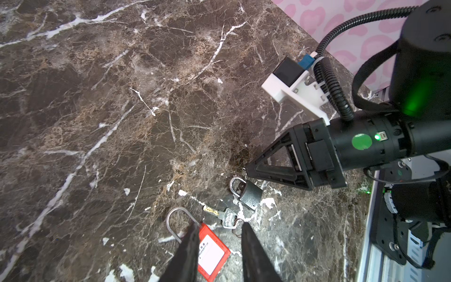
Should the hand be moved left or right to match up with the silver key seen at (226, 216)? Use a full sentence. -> With respect to the fingers, the silver key seen at (226, 216) is located on the right.
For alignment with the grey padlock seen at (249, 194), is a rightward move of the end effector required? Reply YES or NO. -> YES
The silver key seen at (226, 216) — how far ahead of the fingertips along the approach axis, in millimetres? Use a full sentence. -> Looking down the gripper's axis, the fingertips are behind the silver key seen at (226, 216) by 92 mm.
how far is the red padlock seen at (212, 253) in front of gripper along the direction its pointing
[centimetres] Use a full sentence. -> Depth-wise, along the approach, the red padlock seen at (212, 253) lies in front of the fingers by 5.0 cm.
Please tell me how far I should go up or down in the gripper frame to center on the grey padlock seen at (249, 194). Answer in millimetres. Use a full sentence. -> The up/down move of the end effector in its own frame that lines it up with the grey padlock seen at (249, 194) is 81 mm down.
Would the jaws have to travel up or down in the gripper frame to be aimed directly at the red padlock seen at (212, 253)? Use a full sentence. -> For pointing at the red padlock seen at (212, 253), the required vertical shift in the gripper's frame is down.
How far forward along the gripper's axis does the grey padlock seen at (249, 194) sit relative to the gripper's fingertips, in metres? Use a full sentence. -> Projected onto the approach axis, the distance from the fingertips to the grey padlock seen at (249, 194) comes to 0.111 m.
